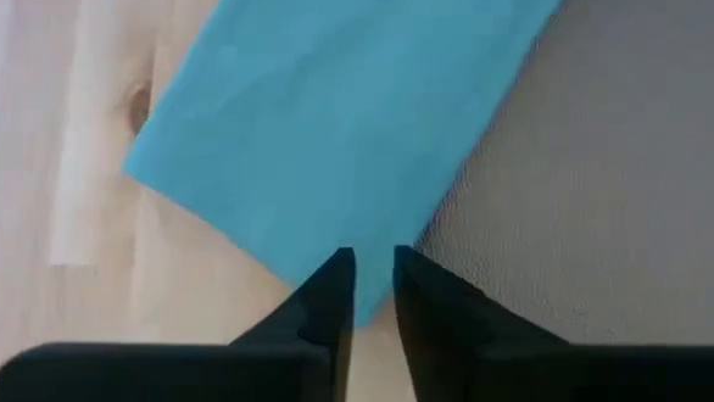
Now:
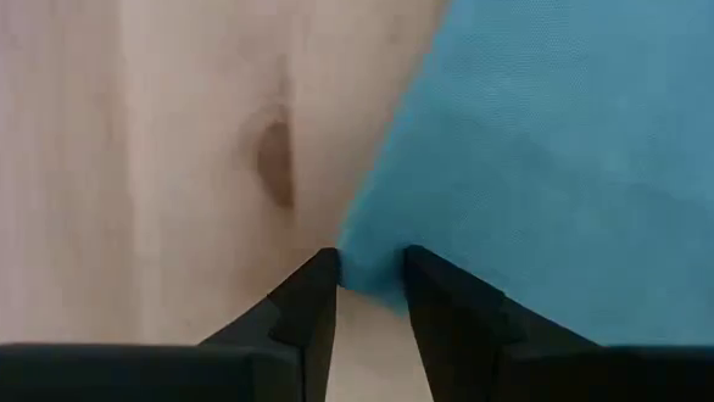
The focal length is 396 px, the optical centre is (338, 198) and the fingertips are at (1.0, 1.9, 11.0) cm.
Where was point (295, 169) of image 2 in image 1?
[149, 118]
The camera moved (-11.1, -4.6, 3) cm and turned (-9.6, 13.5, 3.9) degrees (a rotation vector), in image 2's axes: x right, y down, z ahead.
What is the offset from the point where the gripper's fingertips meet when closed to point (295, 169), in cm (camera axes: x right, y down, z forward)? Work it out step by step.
Match in image 1: (149, 118)
Lens distortion: small
Corrected for the turn = (149, 118) rotated by (9.6, -13.5, -3.9) degrees = (-7, 45)
Parallax in x = -7 - 295 = -302 px
Pixels from centre = -7 - 338 = -345 px
Depth = (focal length * move right - pixels from centre * move ahead) / parallax = (396 * (-11.1) - (-345) * 3) / (-302) = (-4395.6 - (-1035)) / (-302) = -3360.6 / (-302) = 11.1 cm
Right of the camera = (x - centre x) * depth / focal length = (295 - 338) * 11.1 / 396 = -1.2 cm
Down from the camera = (y - centre y) * depth / focal length = (169 - 198) * 11.1 / 396 = -0.8 cm
Offset = (right, down, depth) - fingertips = (-1.2, -0.8, 11.1) - (1.0, 1.9, 11.0) = (-2.2, -2.7, 0.1) cm
Would the fingertips close on that exact spot? no
